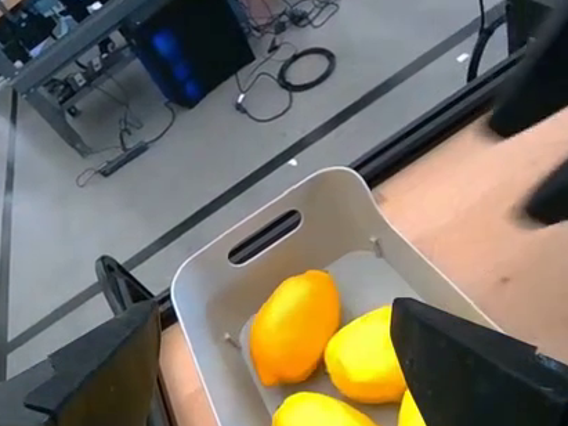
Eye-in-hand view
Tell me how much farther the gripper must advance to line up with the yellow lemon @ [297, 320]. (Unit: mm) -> I'd say 139mm.
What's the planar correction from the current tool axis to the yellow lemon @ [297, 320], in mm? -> Shift 29mm right and 77mm down.
